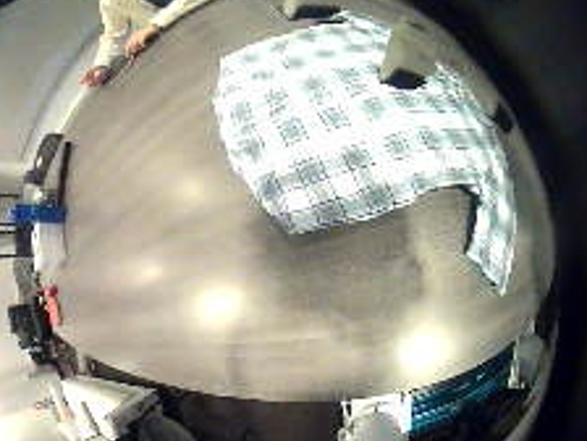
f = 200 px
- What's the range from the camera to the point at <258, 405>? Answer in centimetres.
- about 84.1 cm
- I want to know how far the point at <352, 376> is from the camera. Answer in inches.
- about 8.6 in
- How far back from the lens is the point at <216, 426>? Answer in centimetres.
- about 80.9 cm
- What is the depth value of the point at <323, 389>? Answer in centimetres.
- about 21.9 cm
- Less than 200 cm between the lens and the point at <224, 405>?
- yes
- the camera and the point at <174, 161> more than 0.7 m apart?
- no
